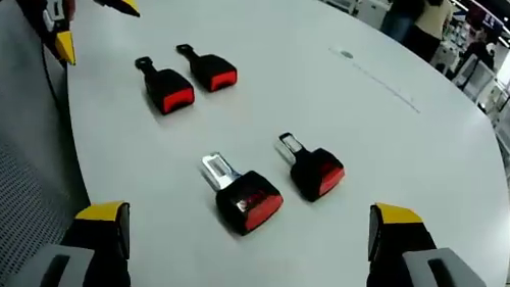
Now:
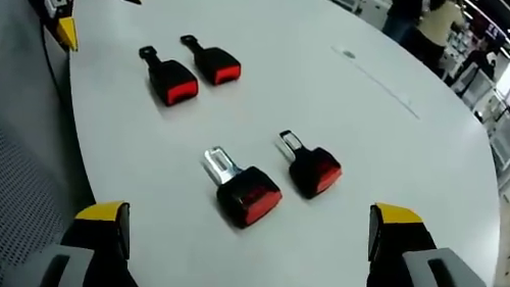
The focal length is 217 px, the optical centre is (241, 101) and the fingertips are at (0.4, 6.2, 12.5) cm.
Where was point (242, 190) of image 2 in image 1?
[241, 195]
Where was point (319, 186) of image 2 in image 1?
[322, 188]
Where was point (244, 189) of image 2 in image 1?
[243, 194]
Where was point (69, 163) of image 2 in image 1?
[69, 175]
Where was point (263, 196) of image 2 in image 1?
[263, 201]
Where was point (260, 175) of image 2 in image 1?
[260, 179]
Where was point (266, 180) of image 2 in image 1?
[266, 184]
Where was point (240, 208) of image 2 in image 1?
[239, 214]
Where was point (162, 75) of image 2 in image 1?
[158, 83]
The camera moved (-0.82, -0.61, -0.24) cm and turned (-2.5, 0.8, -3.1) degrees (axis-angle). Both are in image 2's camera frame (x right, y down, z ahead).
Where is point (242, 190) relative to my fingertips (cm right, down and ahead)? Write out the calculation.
In image 1: (241, 195)
Lens distortion: small
Without the rotation = (241, 195) rotated by (2.5, -0.8, 3.1) degrees = (233, 184)
Disparity in x = 233 - 242 = -9 px, too small to triangulate
Depth by eye ~ 19.1 cm
Right of the camera ~ 0.1 cm
Down from the camera ~ 8.3 cm
Offset = (right, down, depth) - fingertips = (0.1, 8.3, 19.1) - (0.4, 6.2, 12.5) = (-0.3, 2.1, 6.6) cm
Between the fingers? no
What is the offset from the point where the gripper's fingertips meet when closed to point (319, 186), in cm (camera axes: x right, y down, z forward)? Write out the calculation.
In image 1: (322, 188)
Lens distortion: too large to triangulate
Depth by eye ~ 21.3 cm
Right of the camera ~ 8.5 cm
Down from the camera ~ 9.2 cm
Offset = (right, down, depth) - fingertips = (8.5, 9.2, 21.3) - (0.4, 6.2, 12.5) = (8.1, 3.0, 8.8) cm
Between the fingers? no
